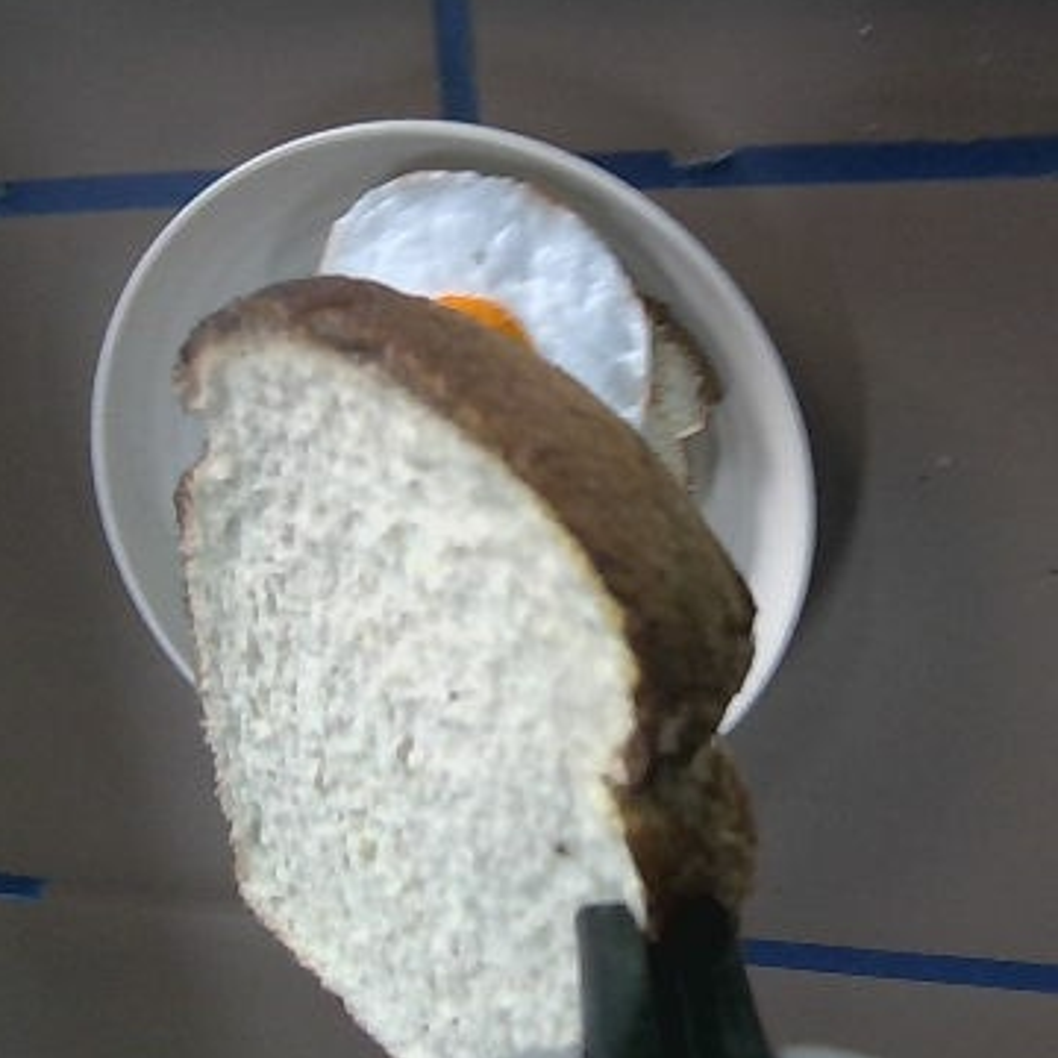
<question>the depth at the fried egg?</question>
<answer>33.9 cm.</answer>
